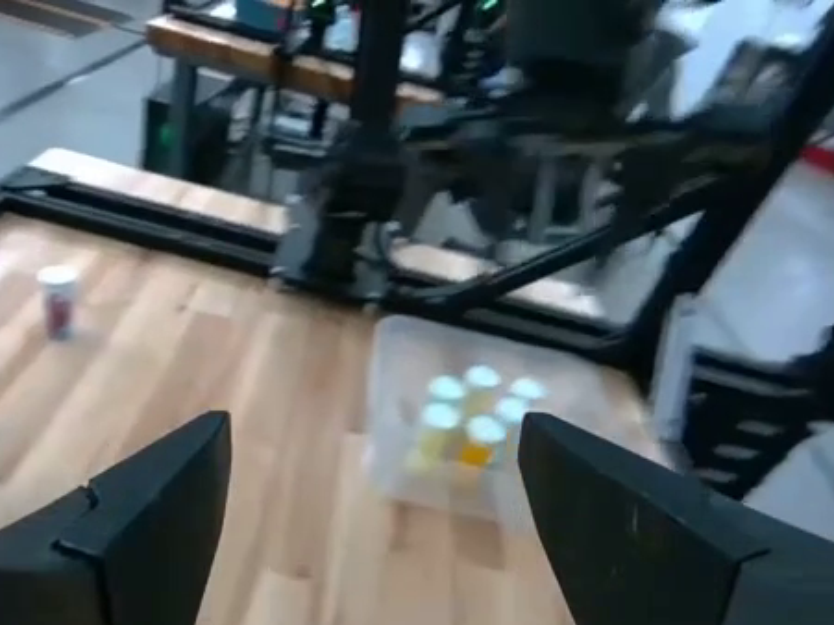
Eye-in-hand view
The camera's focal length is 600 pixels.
(1) Does reaching the white cap at (483, 378) mean moving the hand left or right?
Solution: right
(2) Still short of the white cap at (483, 378) after the jaws advance 90cm straight ahead? Write 1 for yes and 0 for no.
Solution: 0
